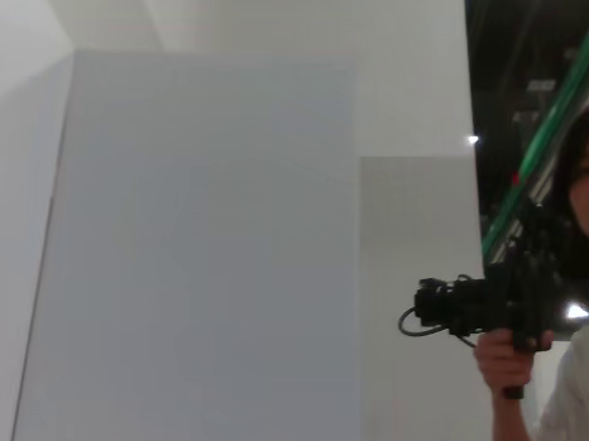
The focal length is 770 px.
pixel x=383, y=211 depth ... 1.94 m.
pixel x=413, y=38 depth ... 2.14 m.
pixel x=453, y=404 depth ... 1.75 m.
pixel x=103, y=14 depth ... 1.27 m.
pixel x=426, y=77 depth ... 2.09 m.
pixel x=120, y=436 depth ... 0.85 m.
